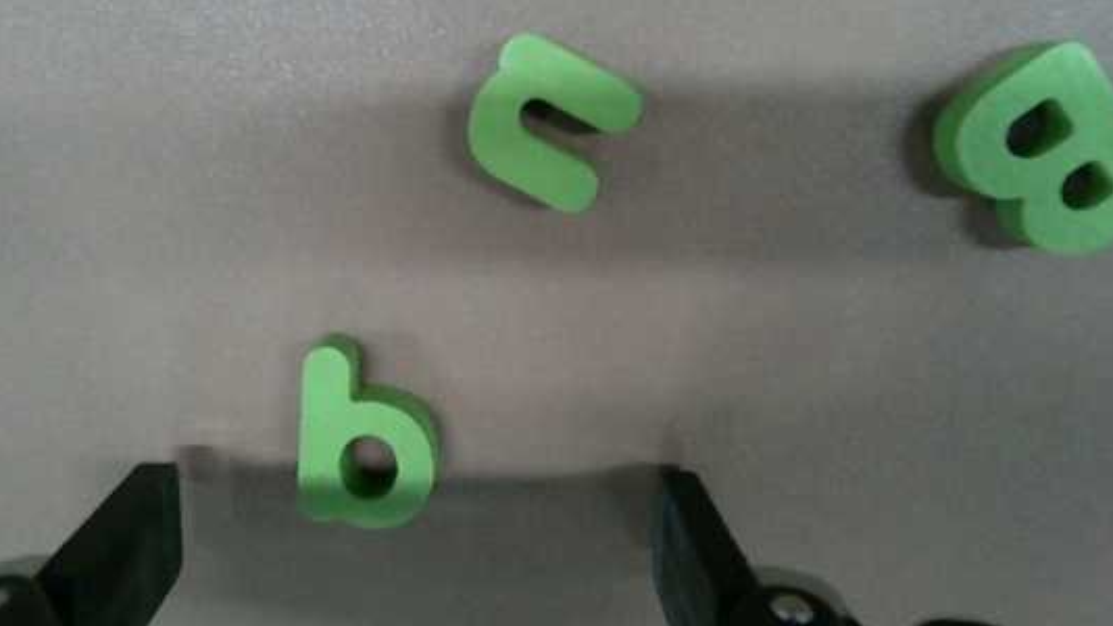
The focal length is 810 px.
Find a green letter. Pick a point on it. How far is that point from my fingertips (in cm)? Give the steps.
Where the fingertips would meet: at (418, 508), depth ≈ 16.4 cm
Green letter: at (340, 412), depth ≈ 13.9 cm
Ahead = object depth - fingertip depth = 13.9 - 16.4 = -2.5 cm
Right of the fingertips ≈ -1.2 cm
Down from the fingertips ≈ -2.6 cm
Distance = sqrt(ahead^2 + right^2 + down^2) = sqrt((-2.5)^2 + (-1.2)^2 + (-2.6)^2) = 3.8 cm
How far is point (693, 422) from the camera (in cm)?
14.3
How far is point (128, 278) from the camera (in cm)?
14.7
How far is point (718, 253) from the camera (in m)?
0.138
